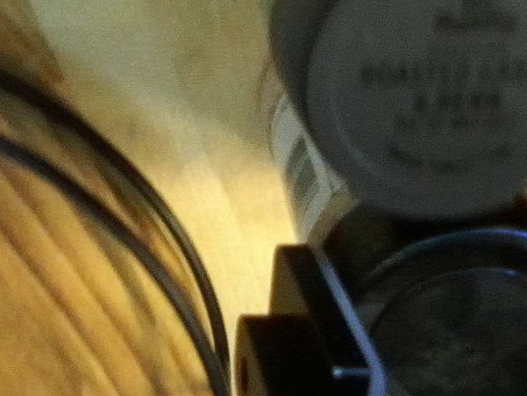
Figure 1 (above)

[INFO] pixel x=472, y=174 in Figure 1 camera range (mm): 138
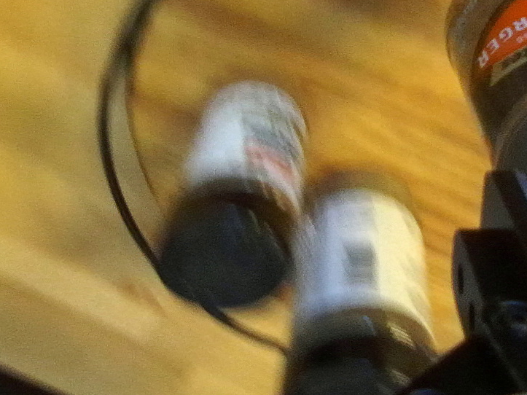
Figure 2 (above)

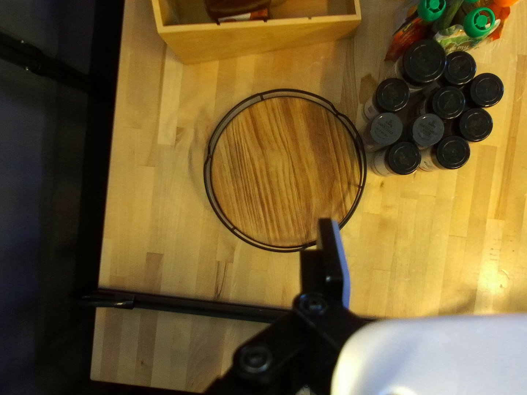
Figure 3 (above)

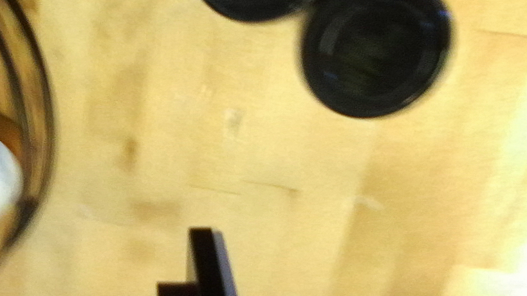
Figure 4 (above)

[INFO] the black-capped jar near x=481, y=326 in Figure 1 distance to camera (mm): 151
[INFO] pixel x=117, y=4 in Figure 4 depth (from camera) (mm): 315
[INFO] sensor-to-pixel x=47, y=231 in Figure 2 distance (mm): 418
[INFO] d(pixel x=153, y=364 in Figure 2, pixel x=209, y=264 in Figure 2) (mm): 246
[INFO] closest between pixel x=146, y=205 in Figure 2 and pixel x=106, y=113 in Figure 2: pixel x=106, y=113 in Figure 2
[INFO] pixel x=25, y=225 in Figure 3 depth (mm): 671
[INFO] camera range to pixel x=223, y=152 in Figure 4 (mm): 341
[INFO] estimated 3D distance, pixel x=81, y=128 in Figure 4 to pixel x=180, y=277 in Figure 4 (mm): 100
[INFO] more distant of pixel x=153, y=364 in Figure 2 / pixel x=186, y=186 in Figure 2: pixel x=153, y=364 in Figure 2
